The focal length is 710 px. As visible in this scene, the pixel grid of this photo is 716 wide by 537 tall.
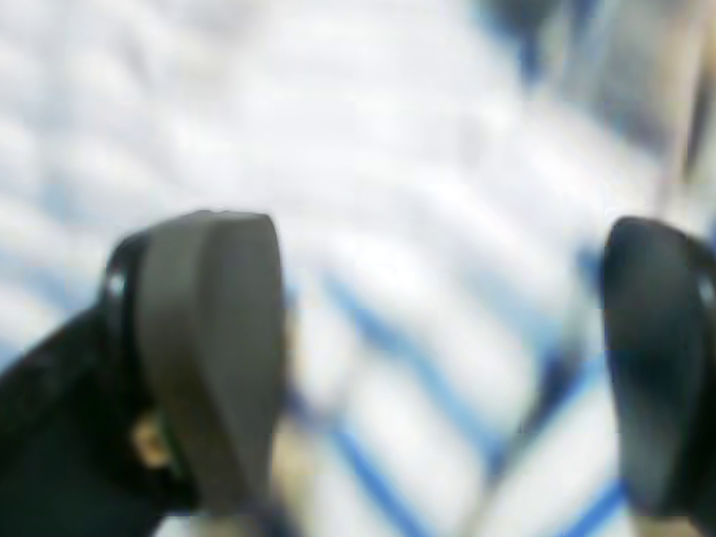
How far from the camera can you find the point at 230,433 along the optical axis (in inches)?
3.45

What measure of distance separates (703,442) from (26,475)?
72 millimetres

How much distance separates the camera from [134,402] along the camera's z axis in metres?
0.084

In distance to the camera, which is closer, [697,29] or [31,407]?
[31,407]

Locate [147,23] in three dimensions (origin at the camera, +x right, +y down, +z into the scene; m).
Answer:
(-0.044, -0.052, 0.163)

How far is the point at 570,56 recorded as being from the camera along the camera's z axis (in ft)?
0.458

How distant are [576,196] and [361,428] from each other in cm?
5.8

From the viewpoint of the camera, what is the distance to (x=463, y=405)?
123mm

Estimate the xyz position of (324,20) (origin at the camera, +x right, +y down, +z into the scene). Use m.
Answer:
(-0.006, -0.052, 0.155)

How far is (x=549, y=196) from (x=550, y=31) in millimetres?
36

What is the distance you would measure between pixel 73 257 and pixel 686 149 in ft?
0.406

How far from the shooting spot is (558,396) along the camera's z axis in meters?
0.119

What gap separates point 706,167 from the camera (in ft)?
0.421

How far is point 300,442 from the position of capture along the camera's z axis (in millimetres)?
130

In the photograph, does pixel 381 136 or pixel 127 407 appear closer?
pixel 127 407

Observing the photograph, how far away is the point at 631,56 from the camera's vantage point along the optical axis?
135mm

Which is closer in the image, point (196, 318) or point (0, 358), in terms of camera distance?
point (196, 318)

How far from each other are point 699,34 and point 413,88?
57 mm

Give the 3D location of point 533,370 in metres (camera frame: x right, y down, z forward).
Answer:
(0.031, 0.018, 0.122)

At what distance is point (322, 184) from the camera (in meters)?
0.144
